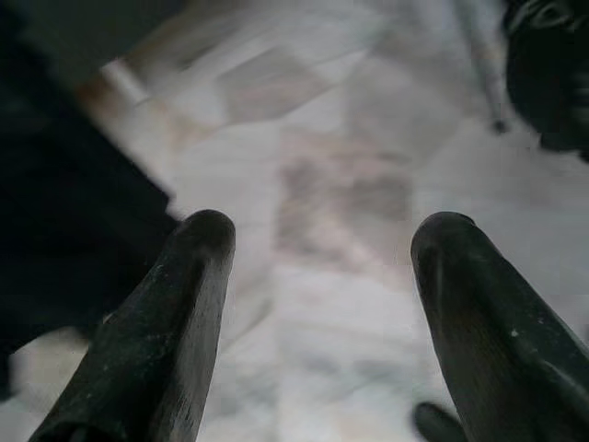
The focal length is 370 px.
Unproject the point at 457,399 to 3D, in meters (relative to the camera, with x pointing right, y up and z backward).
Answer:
(0.033, -0.036, -0.075)

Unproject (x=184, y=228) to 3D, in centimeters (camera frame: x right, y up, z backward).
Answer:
(-2.6, -0.1, -8.5)

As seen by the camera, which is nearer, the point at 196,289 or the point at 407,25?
the point at 196,289

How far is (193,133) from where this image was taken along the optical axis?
0.895m

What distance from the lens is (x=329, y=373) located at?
2.163 feet

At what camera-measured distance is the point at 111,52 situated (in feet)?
2.712

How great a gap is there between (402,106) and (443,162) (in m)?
0.163

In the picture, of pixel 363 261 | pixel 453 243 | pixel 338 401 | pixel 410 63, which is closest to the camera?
pixel 453 243

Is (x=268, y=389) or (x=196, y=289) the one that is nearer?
(x=196, y=289)

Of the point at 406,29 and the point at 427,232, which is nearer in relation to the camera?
the point at 427,232

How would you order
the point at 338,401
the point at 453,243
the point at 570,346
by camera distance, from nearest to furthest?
the point at 570,346, the point at 453,243, the point at 338,401

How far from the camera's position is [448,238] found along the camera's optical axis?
0.084m

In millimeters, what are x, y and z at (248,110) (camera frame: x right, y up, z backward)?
(-114, 283, -899)

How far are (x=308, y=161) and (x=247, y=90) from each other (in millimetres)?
259

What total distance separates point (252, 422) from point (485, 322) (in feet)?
2.234

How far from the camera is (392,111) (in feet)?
2.782

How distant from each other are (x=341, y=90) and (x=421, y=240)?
857 mm

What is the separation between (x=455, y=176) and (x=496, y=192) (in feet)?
0.325

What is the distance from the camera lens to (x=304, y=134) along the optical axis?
0.860 meters

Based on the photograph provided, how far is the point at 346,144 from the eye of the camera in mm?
841

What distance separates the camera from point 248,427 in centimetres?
64.5

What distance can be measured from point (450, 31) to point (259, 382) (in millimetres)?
901

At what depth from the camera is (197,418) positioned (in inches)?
2.74
